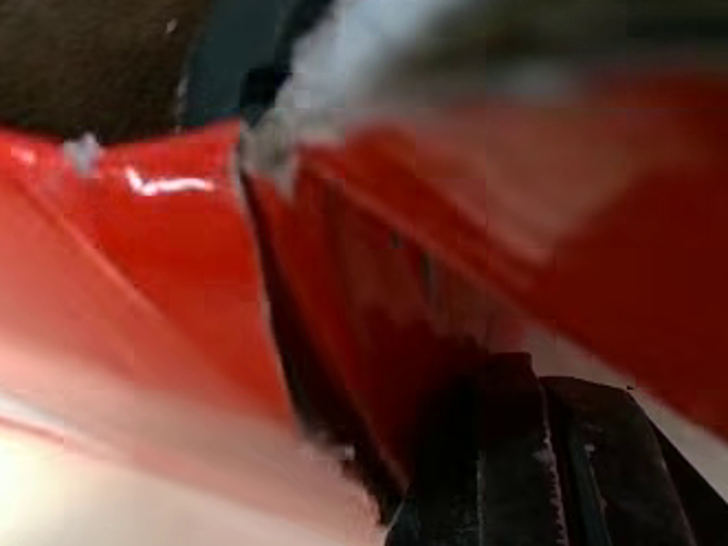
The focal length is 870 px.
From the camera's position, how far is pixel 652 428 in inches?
3.26

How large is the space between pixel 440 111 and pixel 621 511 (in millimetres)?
66

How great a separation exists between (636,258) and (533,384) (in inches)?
1.19

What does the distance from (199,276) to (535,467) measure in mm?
31

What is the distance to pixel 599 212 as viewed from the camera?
114mm

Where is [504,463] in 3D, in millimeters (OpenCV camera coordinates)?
(12, 16, 71)

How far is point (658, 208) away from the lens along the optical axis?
0.12 meters

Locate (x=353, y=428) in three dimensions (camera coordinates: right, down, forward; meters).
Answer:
(-0.001, 0.013, 0.073)

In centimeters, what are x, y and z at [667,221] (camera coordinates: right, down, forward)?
(4.1, -0.7, 11.4)

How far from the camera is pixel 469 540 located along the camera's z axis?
6.4 cm

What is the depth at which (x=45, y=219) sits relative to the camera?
0.231ft

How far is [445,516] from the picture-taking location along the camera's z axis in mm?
67

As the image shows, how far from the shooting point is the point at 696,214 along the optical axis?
11.5 centimetres

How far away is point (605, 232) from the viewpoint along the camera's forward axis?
0.11 meters

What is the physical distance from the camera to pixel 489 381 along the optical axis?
0.09 meters

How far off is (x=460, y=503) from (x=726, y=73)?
79 millimetres
